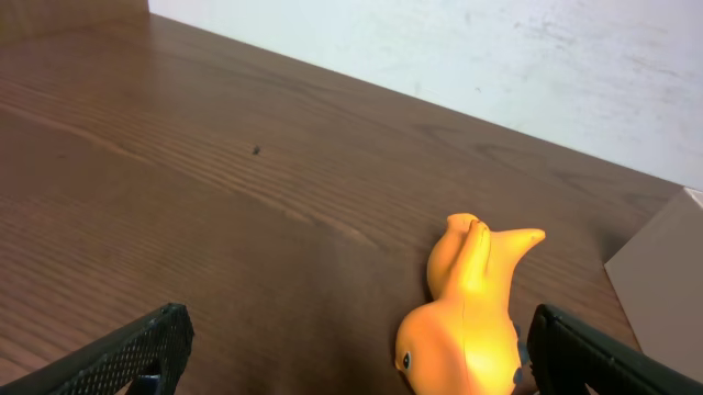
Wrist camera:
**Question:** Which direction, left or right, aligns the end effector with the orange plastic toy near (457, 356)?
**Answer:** Right

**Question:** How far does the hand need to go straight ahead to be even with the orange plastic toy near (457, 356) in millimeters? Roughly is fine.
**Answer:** About 59 millimeters

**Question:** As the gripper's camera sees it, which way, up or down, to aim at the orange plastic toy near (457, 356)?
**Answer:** Down

